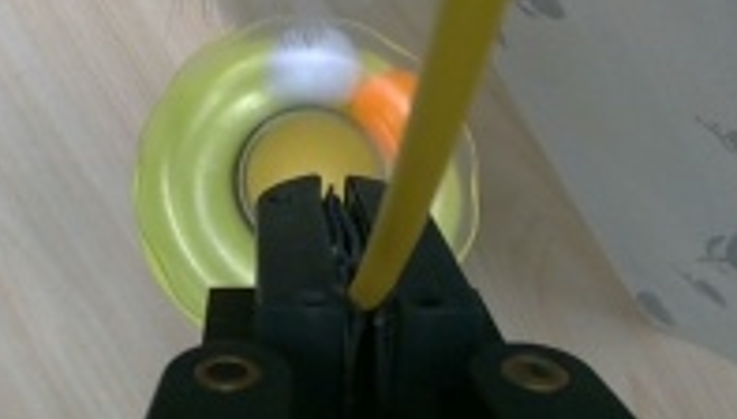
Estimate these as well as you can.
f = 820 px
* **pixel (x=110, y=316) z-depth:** 32.7 cm
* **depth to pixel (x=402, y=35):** 33.6 cm
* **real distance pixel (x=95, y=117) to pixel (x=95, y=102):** 0.6 cm
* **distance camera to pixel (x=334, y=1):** 33.1 cm
